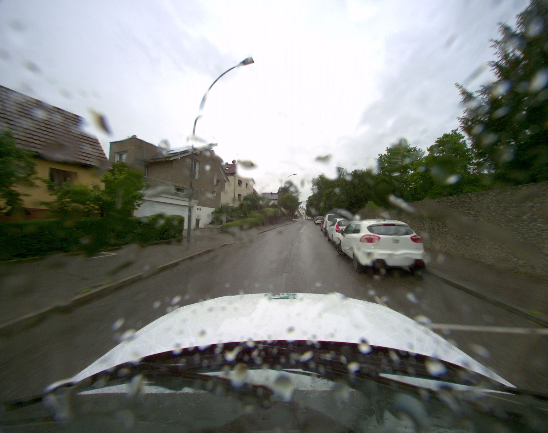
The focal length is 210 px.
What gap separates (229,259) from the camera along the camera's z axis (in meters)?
7.51

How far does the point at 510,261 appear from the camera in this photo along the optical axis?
5.41 meters

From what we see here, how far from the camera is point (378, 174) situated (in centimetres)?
3552

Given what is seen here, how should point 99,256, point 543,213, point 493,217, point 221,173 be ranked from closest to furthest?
point 543,213
point 493,217
point 99,256
point 221,173

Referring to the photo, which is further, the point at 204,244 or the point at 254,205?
the point at 254,205

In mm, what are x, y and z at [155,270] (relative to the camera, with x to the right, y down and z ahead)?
(-3405, 1518, 5685)

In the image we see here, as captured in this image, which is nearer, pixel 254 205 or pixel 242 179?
pixel 254 205

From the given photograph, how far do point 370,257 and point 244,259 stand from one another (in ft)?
14.5

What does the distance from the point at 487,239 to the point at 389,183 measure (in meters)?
31.3

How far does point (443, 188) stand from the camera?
66.9 ft

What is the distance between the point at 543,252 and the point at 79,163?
17.6 metres

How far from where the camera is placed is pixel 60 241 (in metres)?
7.60

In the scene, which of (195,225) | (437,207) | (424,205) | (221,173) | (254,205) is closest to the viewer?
(437,207)

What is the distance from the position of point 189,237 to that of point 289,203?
6319 centimetres

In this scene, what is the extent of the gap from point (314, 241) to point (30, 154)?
12.3 meters

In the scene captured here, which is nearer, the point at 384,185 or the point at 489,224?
the point at 489,224

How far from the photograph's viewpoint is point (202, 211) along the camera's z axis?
82.6 feet

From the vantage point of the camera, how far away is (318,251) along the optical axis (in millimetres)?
9206

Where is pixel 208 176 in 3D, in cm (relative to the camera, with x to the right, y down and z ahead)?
(-884, -496, 2629)

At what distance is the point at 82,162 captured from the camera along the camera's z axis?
10.8 metres

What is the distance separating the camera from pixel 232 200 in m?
38.6

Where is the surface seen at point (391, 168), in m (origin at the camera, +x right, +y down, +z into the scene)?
(19.67, -8.06, 35.64)

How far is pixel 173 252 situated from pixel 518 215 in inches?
422
